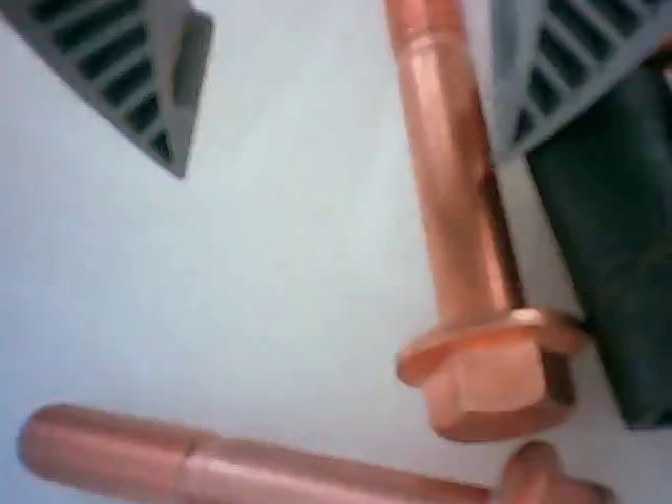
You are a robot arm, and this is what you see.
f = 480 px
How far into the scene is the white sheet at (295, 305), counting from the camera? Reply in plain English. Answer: The white sheet at (295, 305) appears at a camera distance of 0.134 metres.
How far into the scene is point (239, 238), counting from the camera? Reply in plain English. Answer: Point (239, 238) appears at a camera distance of 0.128 metres.
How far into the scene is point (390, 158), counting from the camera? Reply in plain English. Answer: Point (390, 158) appears at a camera distance of 0.127 metres.
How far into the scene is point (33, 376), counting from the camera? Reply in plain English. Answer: Point (33, 376) appears at a camera distance of 0.129 metres.
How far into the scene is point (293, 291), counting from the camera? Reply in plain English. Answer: Point (293, 291) appears at a camera distance of 0.133 metres.
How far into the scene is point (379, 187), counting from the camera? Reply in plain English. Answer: Point (379, 187) appears at a camera distance of 0.129 metres.
